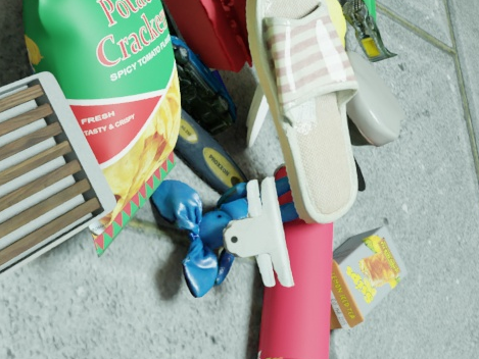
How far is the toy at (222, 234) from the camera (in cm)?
90.3
